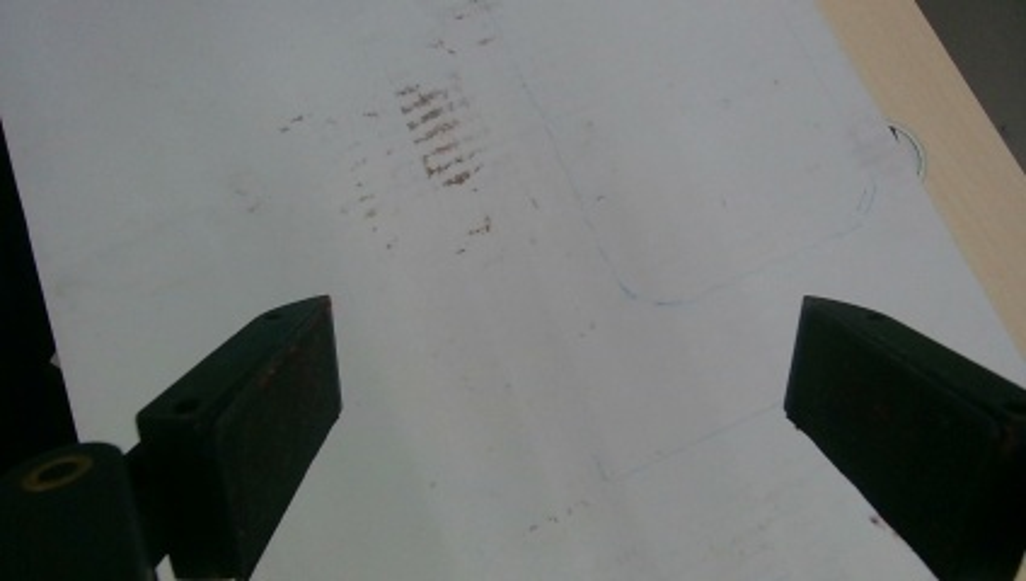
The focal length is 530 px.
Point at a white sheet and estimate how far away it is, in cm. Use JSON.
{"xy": [678, 110], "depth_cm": 32.6}
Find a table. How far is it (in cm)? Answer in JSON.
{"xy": [935, 134], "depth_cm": 35.2}
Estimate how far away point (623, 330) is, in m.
0.297
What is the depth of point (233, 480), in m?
0.061
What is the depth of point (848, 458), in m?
0.083
